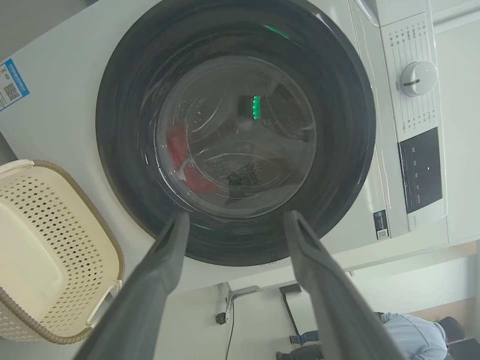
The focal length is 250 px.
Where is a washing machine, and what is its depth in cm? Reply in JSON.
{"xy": [234, 111], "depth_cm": 44.1}
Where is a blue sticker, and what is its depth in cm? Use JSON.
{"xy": [1, 86], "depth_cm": 39.5}
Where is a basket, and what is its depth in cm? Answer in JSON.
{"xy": [21, 253], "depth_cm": 44.4}
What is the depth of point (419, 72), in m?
0.358
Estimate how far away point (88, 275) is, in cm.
46.1
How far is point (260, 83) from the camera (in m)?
0.408
